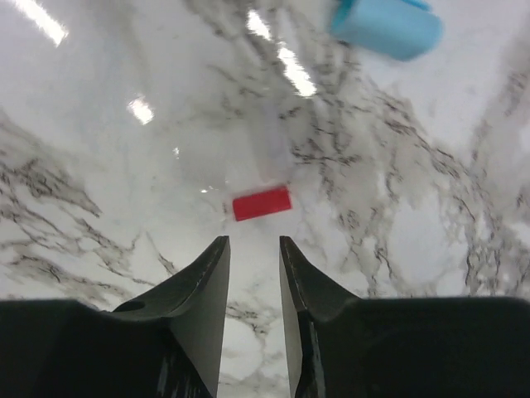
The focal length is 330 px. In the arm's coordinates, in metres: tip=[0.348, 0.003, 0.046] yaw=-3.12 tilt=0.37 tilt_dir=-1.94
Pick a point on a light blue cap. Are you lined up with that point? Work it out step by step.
Light blue cap: pixel (402, 29)
Going straight down, the gripper lands at: (247, 208)
Gap right in the image ≈ 0.060 m
Gap up in the image ≈ 0.087 m
Image right, in the arm's axes = (cos(yaw), sin(yaw)) = (cos(-3.12), sin(-3.12)) = (-1.000, -0.022)
Image up, in the arm's axes = (-sin(yaw), cos(yaw)) = (0.022, -1.000)
Move = gap right * image right + gap up * image up = 0.060 * (-1.000, -0.022) + 0.087 * (0.022, -1.000) = (-0.058, -0.088) m
New position = tip + move = (0.348, 0.003) + (-0.058, -0.088) = (0.290, -0.085) m
Distance to move = sqrt((-0.058)^2 + (-0.088)^2) = 0.105 m
Lined up (within 0.02 m)? 0.105 >= 0.02, so no
